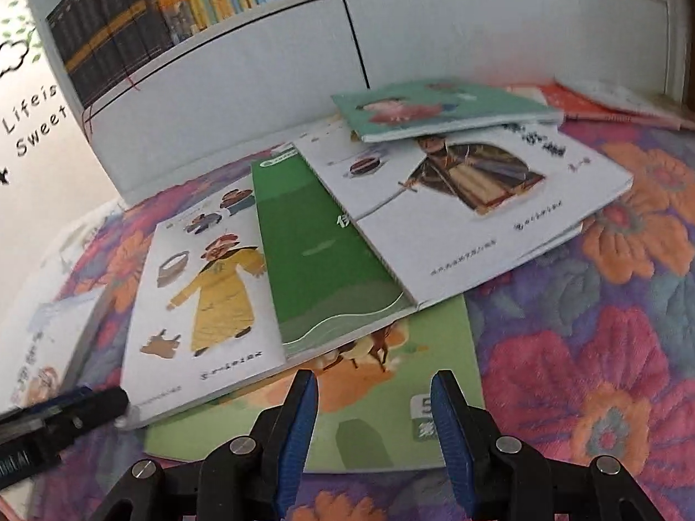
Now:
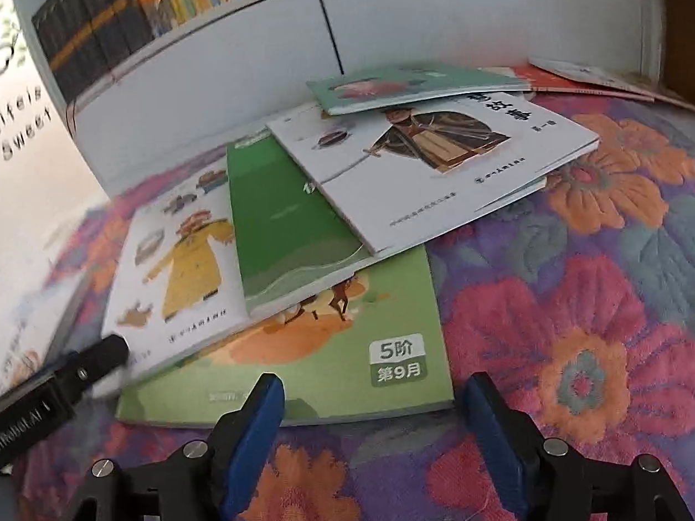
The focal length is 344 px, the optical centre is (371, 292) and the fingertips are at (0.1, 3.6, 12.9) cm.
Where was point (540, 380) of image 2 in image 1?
[573, 434]
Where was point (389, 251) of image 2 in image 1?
[429, 301]
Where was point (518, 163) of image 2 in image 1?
[555, 207]
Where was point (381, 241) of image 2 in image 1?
[422, 291]
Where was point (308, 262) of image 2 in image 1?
[347, 309]
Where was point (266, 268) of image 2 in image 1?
[303, 312]
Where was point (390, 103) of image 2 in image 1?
[424, 132]
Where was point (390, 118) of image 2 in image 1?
[424, 147]
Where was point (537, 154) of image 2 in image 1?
[574, 197]
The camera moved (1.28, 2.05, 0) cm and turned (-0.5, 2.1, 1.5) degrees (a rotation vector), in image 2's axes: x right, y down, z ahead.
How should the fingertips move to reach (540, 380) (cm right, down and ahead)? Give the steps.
Match in image 1: (573, 434)
Lens distortion: too large to triangulate
Depth ~ 11.3 cm
Right of the camera ~ 6.3 cm
Down from the camera ~ 3.2 cm
From the fingertips = (right, down, depth) - fingertips = (6.3, 3.2, 11.3) - (0.1, 3.6, 12.9) = (6.2, -0.4, -1.6) cm
Between the fingers? no
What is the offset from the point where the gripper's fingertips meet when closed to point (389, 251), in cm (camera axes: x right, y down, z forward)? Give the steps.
Match in image 1: (429, 301)
Lens distortion: small
Corrected for the turn = (429, 301) rotated by (0.5, -2.1, -1.5) degrees = (416, 297)
Shift in y = 297 - 251 = 46 px
Pixels from centre = 297 - 292 = 5 px
Depth = (focal length * move down - pixels from centre * move ahead) / shift = (344 * 2.05 - 5 * 0) / 46 = (705.2 - 0) / 46 = 705.2 / 46 = 15.3 cm
Right of the camera = (x - centre x) * depth / focal length = (389 - 371) * 15.3 / 344 = 0.8 cm
Down from the camera = (y - centre y) * depth / focal length = (251 - 292) * 15.3 / 344 = -1.8 cm
From the fingertips = (right, down, depth) - fingertips = (0.8, -1.8, 15.3) - (0.1, 3.6, 12.9) = (0.7, -5.4, 2.4) cm
Between the fingers? no
